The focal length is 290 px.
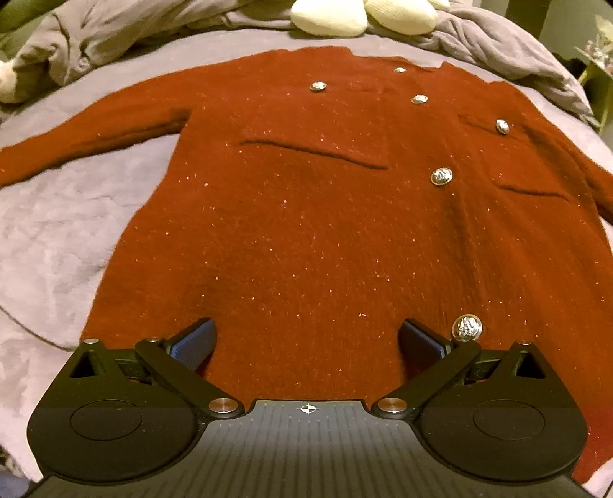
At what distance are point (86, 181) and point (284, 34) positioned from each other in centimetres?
50.1

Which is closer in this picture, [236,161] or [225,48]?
[236,161]

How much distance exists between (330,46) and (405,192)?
1.096 feet

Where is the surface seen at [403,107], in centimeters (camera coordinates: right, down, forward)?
(9.4, -14.1, 24.1)

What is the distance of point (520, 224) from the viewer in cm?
17.6

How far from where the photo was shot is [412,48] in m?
0.460

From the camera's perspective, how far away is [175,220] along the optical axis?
0.170 m

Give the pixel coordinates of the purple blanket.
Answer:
(50, 245)

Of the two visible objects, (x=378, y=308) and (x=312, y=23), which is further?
(x=312, y=23)

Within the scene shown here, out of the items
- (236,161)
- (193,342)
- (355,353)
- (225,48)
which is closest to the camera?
(193,342)

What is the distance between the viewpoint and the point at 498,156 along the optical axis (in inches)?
8.65

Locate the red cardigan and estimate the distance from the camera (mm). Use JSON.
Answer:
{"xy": [307, 214], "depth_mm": 173}

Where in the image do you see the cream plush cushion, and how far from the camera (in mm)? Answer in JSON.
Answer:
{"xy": [364, 17], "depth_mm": 458}

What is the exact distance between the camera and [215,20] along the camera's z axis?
501mm

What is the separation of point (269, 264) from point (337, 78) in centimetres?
24.2

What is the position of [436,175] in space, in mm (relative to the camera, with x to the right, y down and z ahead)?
(96, -58, 192)

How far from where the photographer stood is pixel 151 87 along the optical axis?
0.307 m

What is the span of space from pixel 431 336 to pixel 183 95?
1.128 ft

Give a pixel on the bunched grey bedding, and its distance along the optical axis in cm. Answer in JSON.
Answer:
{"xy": [498, 45], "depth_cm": 39.1}

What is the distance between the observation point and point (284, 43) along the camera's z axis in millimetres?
443

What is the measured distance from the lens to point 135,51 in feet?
1.642
